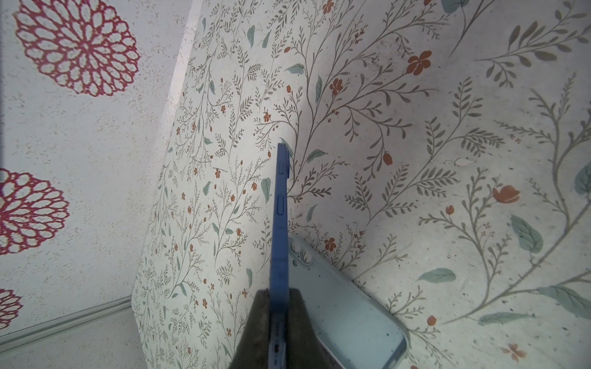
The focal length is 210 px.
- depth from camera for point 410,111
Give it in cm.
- Estimated at 18 cm.
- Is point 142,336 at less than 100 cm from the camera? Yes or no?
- Yes.
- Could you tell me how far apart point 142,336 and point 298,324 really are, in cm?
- I'd say 79 cm.
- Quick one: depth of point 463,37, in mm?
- Point 463,37 sits about 161 mm away.
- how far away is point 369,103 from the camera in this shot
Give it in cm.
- Point 369,103 sits about 21 cm away.
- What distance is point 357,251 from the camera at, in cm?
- Its depth is about 21 cm.
